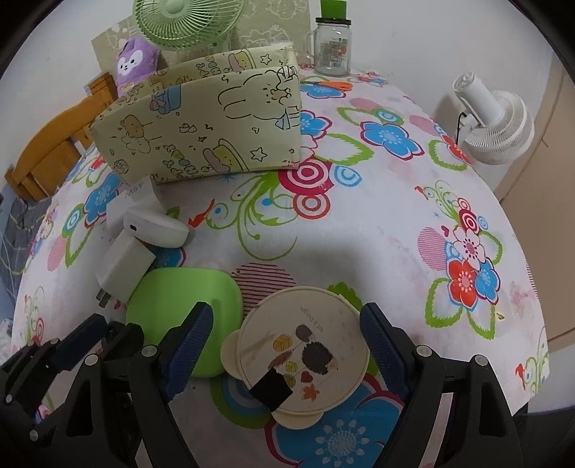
distance from camera to the surface at (247, 217) in cm? Tell me briefly. -> Roughly 17.3 cm from the viewpoint.
Let me check the distance from the lid at (306, 346) to the surface at (205, 193). (in cm) Tell me briefly. -> My estimate is 15.6 cm.
Please compute the straight-line distance between the surface at (335, 346) and the surface at (157, 253). (in cm) Tell me briefly. -> Best guess: 15.1 cm.
What's the z-distance of the surface at (157, 253) from the camera in cm? Tell me briefly. -> Estimated at 16.1 cm.
Length of the straight line joining the surface at (276, 216) and the surface at (247, 217) in cm? Tell me briefly. -> Just about 2.3 cm.
